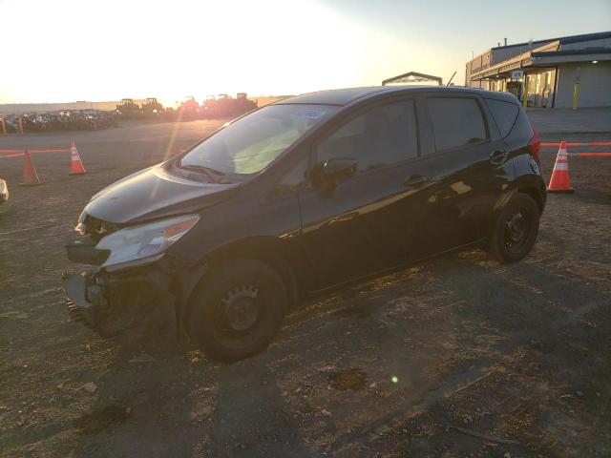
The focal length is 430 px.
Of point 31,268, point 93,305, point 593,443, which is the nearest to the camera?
point 593,443

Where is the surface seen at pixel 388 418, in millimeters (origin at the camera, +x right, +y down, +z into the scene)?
(463, 1062, 2428)

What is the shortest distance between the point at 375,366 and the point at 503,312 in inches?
53.4

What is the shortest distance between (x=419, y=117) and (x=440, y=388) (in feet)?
7.12

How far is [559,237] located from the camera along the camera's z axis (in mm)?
5352

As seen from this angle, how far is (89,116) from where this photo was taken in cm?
3162

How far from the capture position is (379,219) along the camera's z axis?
334 centimetres

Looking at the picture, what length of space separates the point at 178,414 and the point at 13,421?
0.94m

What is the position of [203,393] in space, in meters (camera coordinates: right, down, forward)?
(-0.63, 1.03, 2.70)

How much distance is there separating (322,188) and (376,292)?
4.57ft

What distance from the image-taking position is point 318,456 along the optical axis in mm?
2189

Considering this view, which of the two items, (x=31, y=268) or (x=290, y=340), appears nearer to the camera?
(x=290, y=340)

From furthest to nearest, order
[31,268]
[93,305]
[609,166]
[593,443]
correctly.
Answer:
1. [609,166]
2. [31,268]
3. [93,305]
4. [593,443]

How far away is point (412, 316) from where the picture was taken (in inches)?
140

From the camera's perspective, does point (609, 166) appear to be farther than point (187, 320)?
Yes

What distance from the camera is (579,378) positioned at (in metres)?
2.70

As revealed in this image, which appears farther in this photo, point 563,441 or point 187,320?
point 187,320

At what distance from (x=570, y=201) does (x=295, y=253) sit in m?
5.91

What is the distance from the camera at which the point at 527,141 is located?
4.42 meters

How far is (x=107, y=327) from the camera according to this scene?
8.86ft

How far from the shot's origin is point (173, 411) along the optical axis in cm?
254

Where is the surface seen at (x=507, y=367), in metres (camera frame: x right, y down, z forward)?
(1.32, 0.91, 2.84)

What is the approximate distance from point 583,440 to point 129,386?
2.61m
